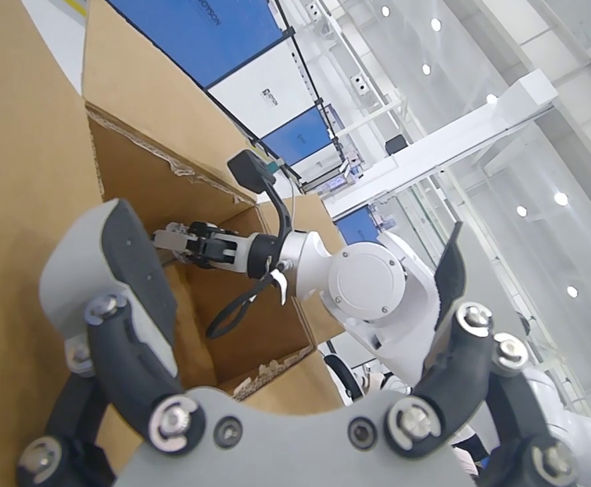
Q1. Which one's further back, point (538,225) or point (168,101)?
A1. point (538,225)

Q2. I'm trying to figure out if point (523,12) or point (165,0) is closer to the camera. Which?
A2. point (165,0)

Q3. Where along the depth axis is point (383,132), counting from the camera (m)? Roughly is fine. Number only.
A3. 6.5

Q4. Give me the depth of point (371,183). Use m. Roughly is fine. Number only.
A4. 5.7

Q5. Taking 10 m as the threshold, is point (559,306) beyond it from the camera?
A5. No

Q6. Now find how far point (559,306) is from point (165,0). Use m. Roughly is fine. Number only.
A6. 7.9

